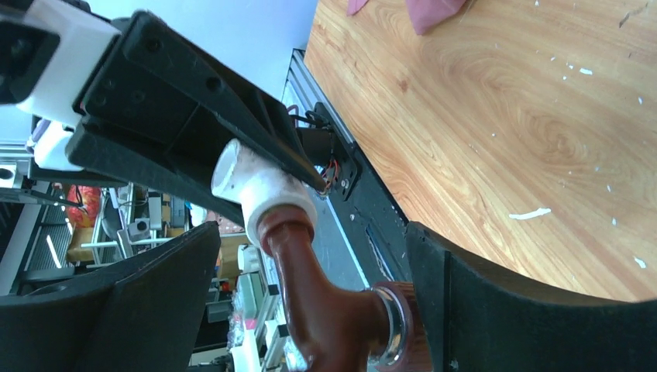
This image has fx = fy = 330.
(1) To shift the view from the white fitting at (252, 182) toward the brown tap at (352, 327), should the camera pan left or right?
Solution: right
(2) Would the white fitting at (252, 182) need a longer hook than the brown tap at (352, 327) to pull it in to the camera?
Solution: yes
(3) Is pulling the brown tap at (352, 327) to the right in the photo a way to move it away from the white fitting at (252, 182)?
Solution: yes
